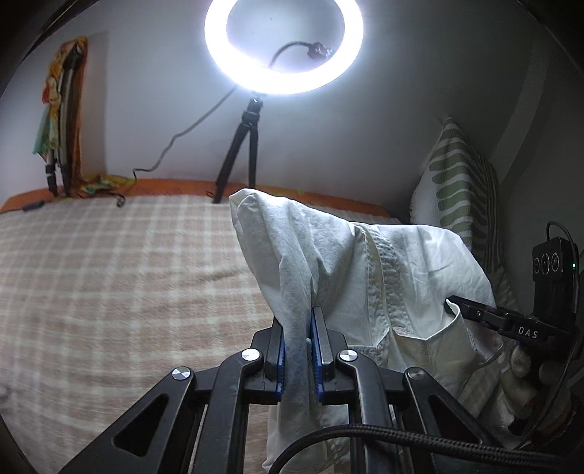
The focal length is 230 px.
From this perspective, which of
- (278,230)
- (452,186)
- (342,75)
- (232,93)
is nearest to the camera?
(278,230)

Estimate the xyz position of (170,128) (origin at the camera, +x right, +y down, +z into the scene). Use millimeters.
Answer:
(-221, -222, 311)

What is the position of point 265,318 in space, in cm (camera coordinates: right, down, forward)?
(-3.6, 8.2, 27.1)

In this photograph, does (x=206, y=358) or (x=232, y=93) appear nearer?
(x=206, y=358)

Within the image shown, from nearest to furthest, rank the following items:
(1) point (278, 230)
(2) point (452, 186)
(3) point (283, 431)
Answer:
(3) point (283, 431), (1) point (278, 230), (2) point (452, 186)

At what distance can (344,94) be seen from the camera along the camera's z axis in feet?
1.251

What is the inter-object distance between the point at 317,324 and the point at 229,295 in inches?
8.01

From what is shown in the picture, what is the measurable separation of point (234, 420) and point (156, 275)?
0.883ft

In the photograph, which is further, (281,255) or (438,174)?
(438,174)

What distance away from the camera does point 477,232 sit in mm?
590

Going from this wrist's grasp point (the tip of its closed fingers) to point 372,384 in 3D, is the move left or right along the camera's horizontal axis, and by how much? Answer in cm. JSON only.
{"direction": "right", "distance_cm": 2.5}

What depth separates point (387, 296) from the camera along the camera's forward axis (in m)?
0.168

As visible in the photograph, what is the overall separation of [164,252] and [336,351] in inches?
11.53

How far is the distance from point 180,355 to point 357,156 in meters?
0.560

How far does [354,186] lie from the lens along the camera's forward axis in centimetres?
59.6

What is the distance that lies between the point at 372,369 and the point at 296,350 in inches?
1.46

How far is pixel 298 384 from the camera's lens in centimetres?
8.8

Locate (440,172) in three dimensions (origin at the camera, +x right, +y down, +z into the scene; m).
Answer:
(0.449, -0.248, 0.554)

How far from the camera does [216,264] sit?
30.6cm

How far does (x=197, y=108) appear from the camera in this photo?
30.6cm

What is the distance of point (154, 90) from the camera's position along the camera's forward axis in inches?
9.59

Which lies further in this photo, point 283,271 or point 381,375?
point 283,271

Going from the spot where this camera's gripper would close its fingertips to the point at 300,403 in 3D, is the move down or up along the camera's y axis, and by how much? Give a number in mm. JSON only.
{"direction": "down", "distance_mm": 33}

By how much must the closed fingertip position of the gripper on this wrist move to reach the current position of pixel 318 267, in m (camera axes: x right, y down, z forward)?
(0.014, -0.026, 0.002)

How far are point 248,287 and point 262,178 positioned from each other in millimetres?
280

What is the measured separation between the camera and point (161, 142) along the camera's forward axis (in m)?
0.321

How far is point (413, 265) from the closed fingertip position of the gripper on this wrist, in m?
0.130
